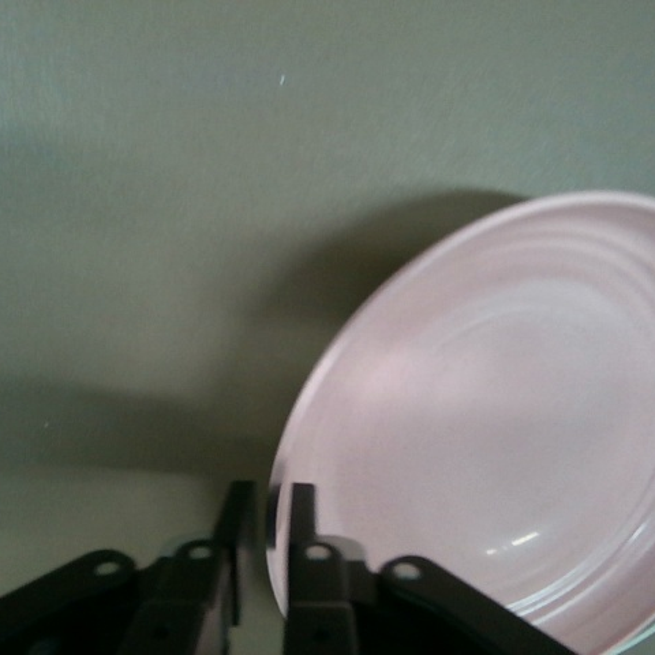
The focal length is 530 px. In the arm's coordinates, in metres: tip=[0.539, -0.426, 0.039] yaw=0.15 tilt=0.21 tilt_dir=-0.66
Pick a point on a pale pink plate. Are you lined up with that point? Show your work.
Pale pink plate: pixel (517, 419)
Going straight down, the gripper lands at: (271, 525)
Error right in the image ≈ 0.092 m
Error up in the image ≈ 0.021 m
Image right, in the arm's axes = (cos(yaw), sin(yaw)) = (cos(0.15), sin(0.15)) = (0.989, 0.149)
Image up, in the arm's axes = (-sin(yaw), cos(yaw)) = (-0.149, 0.989)
Move = error right * image right + error up * image up = 0.092 * (0.989, 0.149) + 0.021 * (-0.149, 0.989) = (0.088, 0.034) m
Target = tip + move = (0.539, -0.426) + (0.088, 0.034) = (0.627, -0.392) m
Distance to move = sqrt(0.088^2 + 0.034^2) = 0.094 m
Lined up (within 0.02 m)? 0.094 >= 0.02, so no
